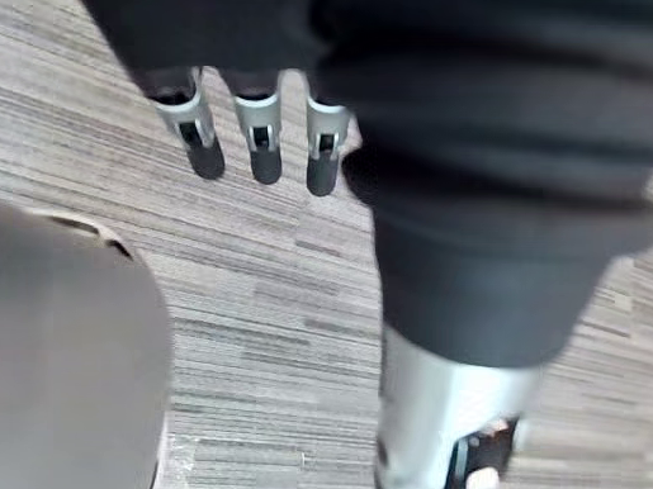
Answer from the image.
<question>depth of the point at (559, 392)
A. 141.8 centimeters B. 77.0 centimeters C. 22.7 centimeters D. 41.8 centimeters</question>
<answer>B.</answer>
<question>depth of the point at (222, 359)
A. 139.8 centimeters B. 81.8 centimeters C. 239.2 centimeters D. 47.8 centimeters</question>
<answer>D.</answer>
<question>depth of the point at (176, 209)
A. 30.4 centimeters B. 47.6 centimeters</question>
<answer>B.</answer>
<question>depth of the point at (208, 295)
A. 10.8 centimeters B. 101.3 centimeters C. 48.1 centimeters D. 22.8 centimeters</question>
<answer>C.</answer>
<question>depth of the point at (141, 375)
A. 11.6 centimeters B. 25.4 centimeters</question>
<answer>A.</answer>
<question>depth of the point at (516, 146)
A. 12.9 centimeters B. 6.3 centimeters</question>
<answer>B.</answer>
